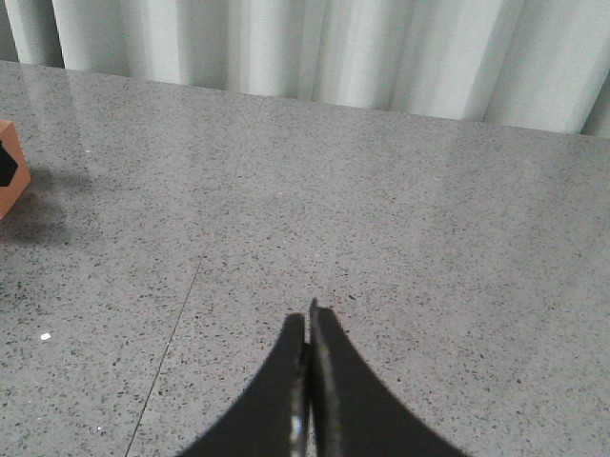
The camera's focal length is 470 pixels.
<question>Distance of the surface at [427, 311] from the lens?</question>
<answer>35.9 cm</answer>
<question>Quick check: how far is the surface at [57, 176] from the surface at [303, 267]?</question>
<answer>25.5 cm</answer>
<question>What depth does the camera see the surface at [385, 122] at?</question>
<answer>62.0 cm</answer>
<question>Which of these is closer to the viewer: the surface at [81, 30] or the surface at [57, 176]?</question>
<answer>The surface at [57, 176]</answer>
